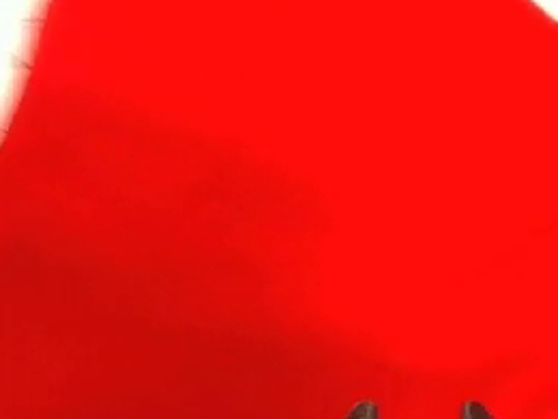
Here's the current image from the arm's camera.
From the viewpoint of this photo, the point at x=24, y=106 is 230 millimetres away.
The point at x=50, y=80 sits 230 millimetres from the camera.
Looking through the camera, the point at x=501, y=415 is about 247 millimetres away.
The point at x=511, y=374 is at a depth of 250 millimetres.
The actual distance between the point at x=501, y=415 and the point at x=50, y=80 is close to 157 millimetres.
The depth at the point at x=222, y=383 is 228 millimetres.
In this image, the depth of the point at x=260, y=127 is roughly 237 millimetres.
